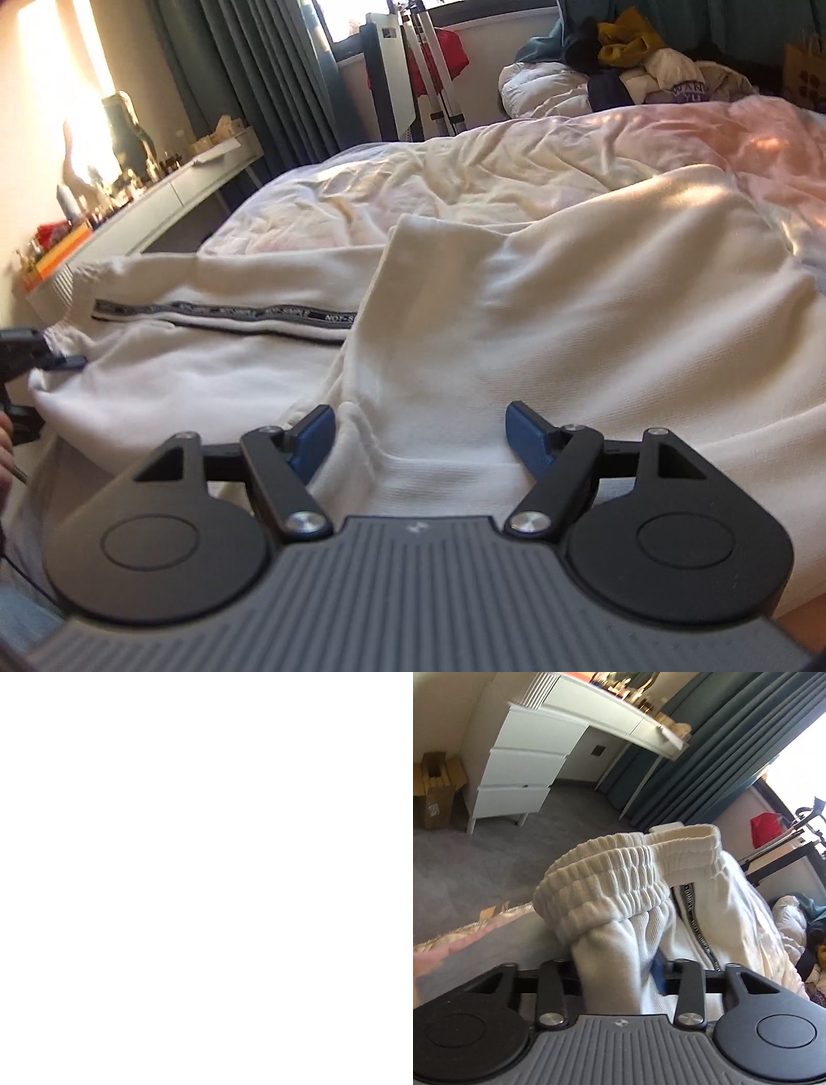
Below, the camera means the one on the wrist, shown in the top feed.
### What distance separates the point at (438, 129) from the bed at (465, 171) in millimeters? Roughly is fine. Number only.
932

### Give me the range from the camera to the bed at (465, 171). Use millimeters. Roughly is fine. Number only.
432

### What is the distance between the camera and the point at (545, 14) in millimeters? Roughly is fine. Number only.
1068

